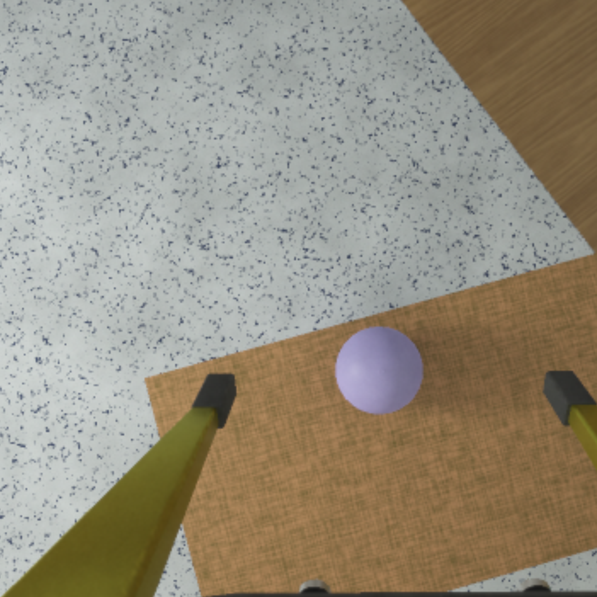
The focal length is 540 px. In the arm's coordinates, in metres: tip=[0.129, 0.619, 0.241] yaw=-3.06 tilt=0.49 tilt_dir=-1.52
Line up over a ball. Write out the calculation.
Ball: at (380, 369)
Spot straight below the gripper: (369, 368)
Error right in the picture ≈ 0.007 m
Error up in the picture ≈ -0.001 m
Picture right, in the arm's axes = (cos(yaw), sin(yaw)) = (cos(-3.06), sin(-3.06)) = (-0.997, -0.082)
Picture up, in the arm's axes = (-sin(yaw), cos(yaw)) = (0.082, -0.997)
Move = error right * picture right + error up * picture up = 0.007 * (-0.997, -0.082) + (-0.001) * (0.082, -0.997) = (-0.007, 0.000) m
New position = tip + move = (0.129, 0.619) + (-0.007, 0.000) = (0.122, 0.619) m
Distance to move = sqrt((-0.007)^2 + 0.000^2) = 0.007 m
Lined up already (within 0.02 m)? 0.007 < 0.02, so yes
